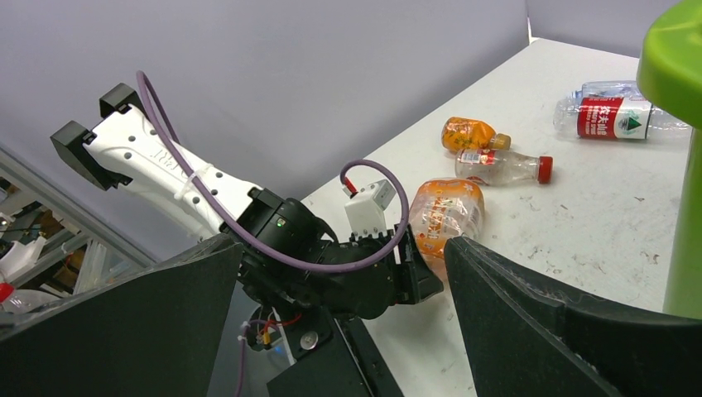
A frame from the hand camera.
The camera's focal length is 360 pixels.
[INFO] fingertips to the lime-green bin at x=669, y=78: 0.140 meters.
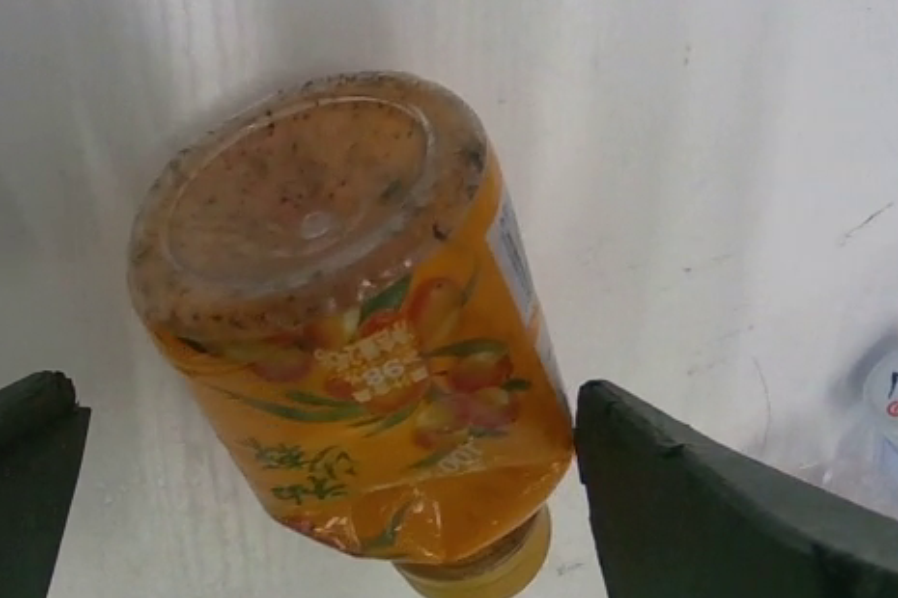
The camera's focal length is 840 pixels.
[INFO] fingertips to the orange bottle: 0.034 meters.
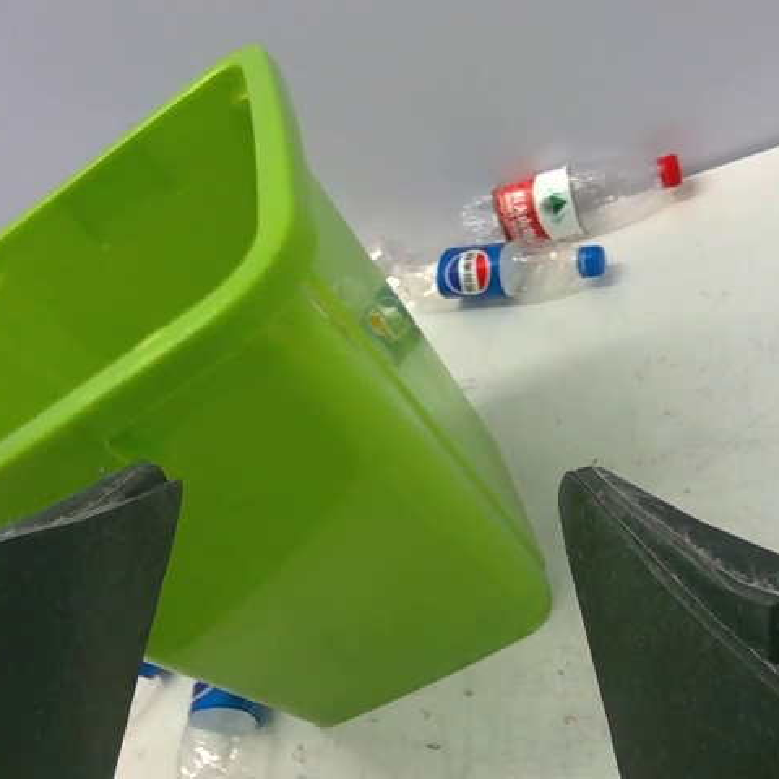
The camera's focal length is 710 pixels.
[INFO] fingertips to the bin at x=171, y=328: 0.146 meters.
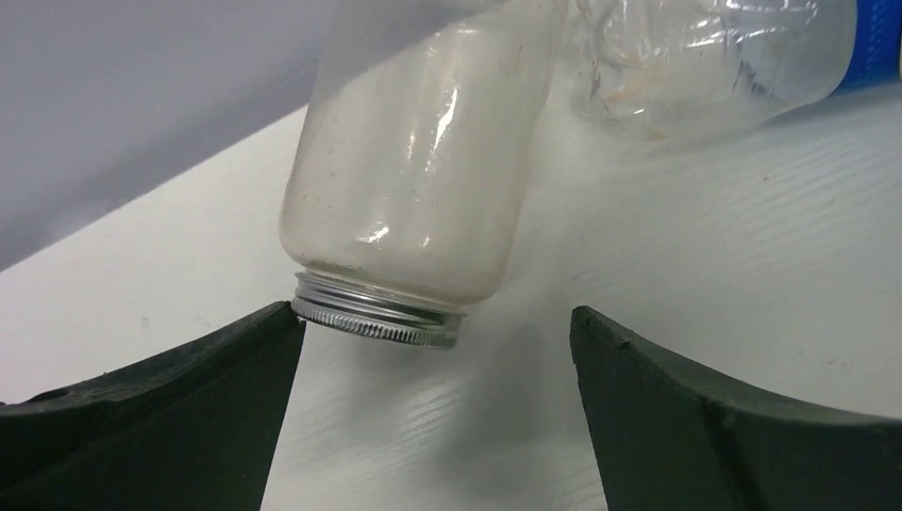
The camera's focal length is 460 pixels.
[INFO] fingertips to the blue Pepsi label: 0.143 meters.
